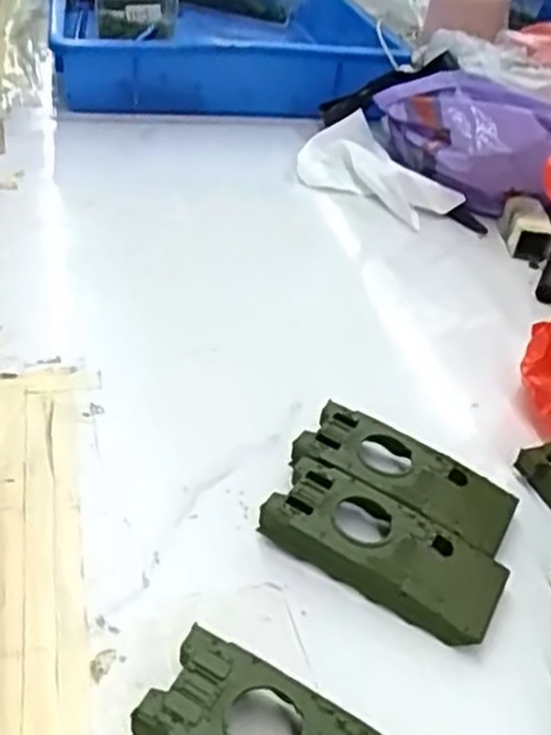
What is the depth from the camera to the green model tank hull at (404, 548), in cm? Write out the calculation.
Edges: (271, 495), (491, 621)
Actual span parallel to the image plane ≈ 11.3 cm
Span in the image = sqrt((491 - 271)^2 + (621 - 495)^2) = 254 px
Focal length ≈ 810 px
Distance = focal length * actual span / span in the image = 810 * 11.3 / 254 = 36.0 cm
